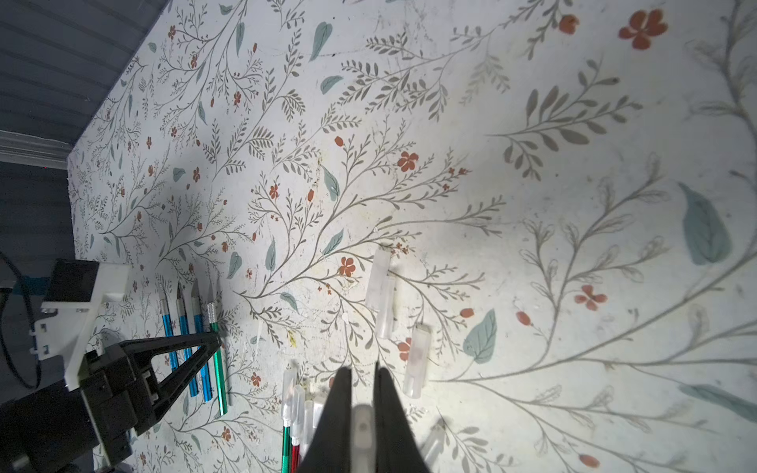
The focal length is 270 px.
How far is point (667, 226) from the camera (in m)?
0.12
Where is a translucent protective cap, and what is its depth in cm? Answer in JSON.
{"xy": [422, 332], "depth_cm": 18.3}
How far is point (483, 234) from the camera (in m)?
0.16
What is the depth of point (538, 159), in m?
0.15
